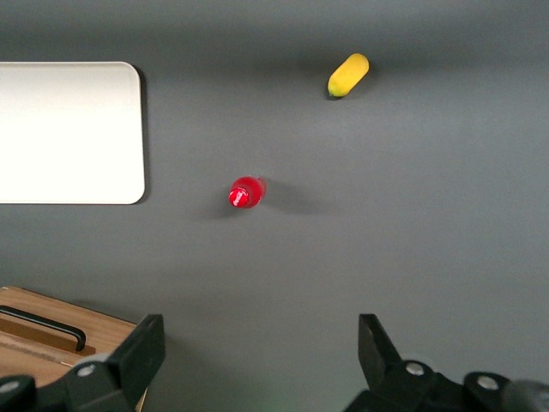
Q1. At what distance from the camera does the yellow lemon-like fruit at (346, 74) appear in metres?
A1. 0.568 meters

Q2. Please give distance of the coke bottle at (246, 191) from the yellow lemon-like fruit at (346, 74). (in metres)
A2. 0.280 meters

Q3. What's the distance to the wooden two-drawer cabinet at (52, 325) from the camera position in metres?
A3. 0.549 meters

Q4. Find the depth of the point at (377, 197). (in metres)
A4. 0.642 meters

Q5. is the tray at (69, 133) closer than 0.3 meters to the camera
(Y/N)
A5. N

